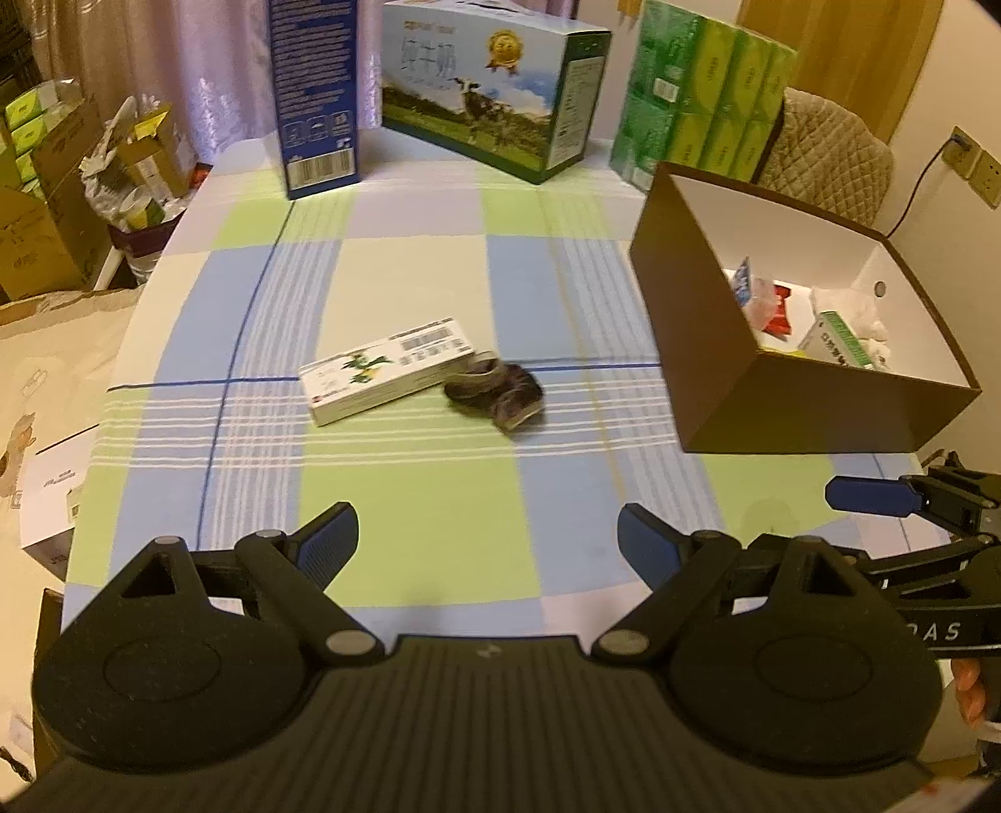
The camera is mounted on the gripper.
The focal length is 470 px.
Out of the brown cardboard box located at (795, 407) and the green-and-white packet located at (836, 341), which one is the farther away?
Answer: The green-and-white packet is farther.
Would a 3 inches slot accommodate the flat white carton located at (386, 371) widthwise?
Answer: Yes
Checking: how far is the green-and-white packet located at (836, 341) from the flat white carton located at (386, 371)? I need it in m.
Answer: roughly 0.423 metres
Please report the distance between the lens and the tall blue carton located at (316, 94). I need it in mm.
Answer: 383 millimetres or so.
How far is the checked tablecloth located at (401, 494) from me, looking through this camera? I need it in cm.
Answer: The depth is 29.8 centimetres.
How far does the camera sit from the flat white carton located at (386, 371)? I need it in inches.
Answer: Around 12.6 inches.
